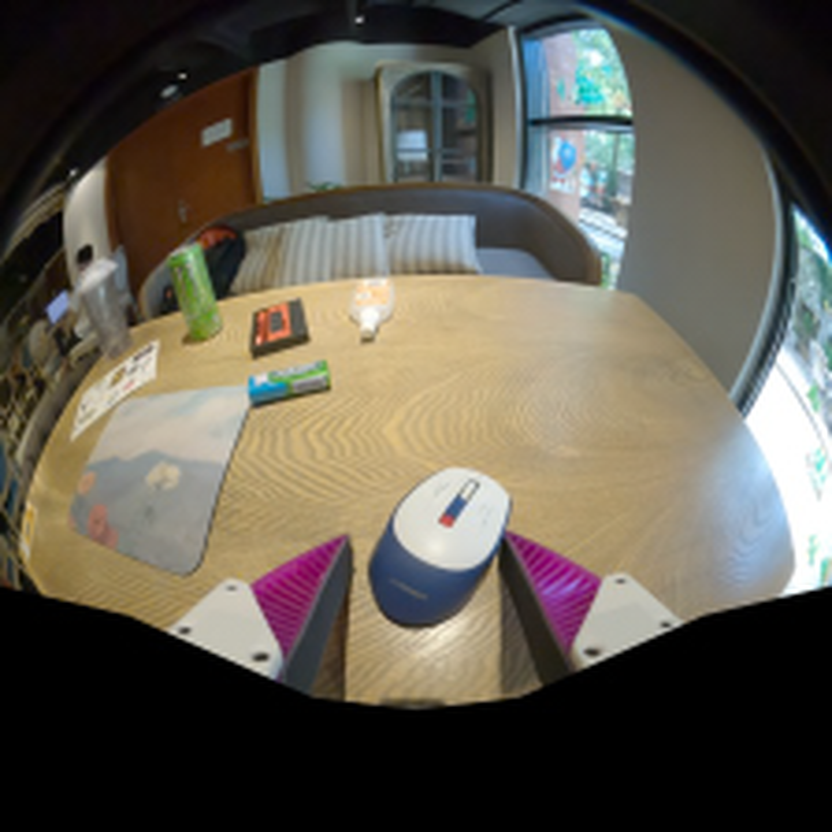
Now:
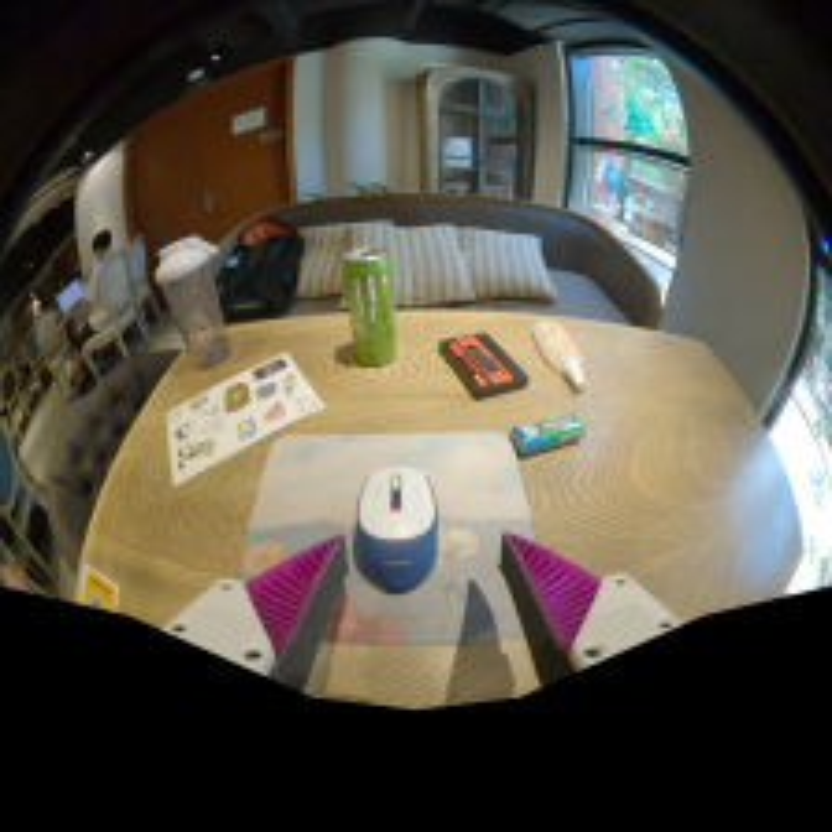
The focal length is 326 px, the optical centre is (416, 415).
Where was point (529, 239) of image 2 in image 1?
[460, 219]
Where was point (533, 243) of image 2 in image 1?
[463, 222]
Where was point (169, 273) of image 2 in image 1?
[84, 288]
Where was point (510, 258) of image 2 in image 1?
[434, 238]
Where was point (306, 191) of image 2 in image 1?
[269, 194]
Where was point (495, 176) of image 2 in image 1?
[455, 166]
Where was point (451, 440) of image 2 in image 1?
[210, 395]
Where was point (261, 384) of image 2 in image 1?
[133, 365]
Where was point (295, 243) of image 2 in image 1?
[237, 245]
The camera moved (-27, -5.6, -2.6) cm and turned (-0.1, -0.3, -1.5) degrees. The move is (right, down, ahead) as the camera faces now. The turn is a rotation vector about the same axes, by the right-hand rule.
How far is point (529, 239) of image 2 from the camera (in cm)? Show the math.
In image 1: (460, 219)
Lens distortion: too large to triangulate
Estimated depth ≈ 116.7 cm
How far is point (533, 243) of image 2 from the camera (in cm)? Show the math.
In image 1: (463, 222)
Lens distortion: too large to triangulate
Estimated depth ≈ 116.3 cm
